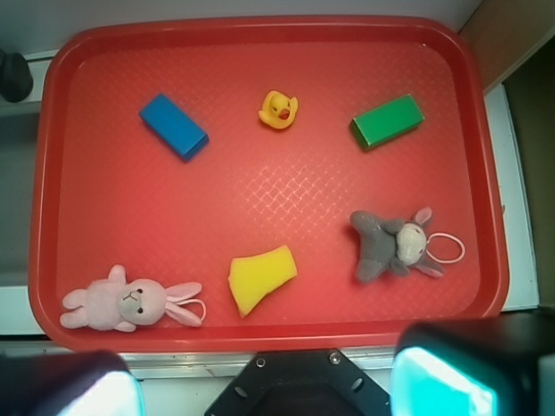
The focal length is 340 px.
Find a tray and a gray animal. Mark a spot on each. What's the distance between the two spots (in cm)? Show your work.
Tray: pixel (94, 201), depth ≈ 29.5 cm
Gray animal: pixel (391, 245), depth ≈ 27.6 cm
Gap in the image plane ≈ 25.9 cm
Depth gap = 29.5 - 27.6 = 1.9 cm
Total distance = √(gap in the image plane² + depth gap²) = √(25.9² + 1.9²) = 26.0 cm
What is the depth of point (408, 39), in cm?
30.9
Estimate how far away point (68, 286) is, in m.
0.288
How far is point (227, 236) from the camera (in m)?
0.294
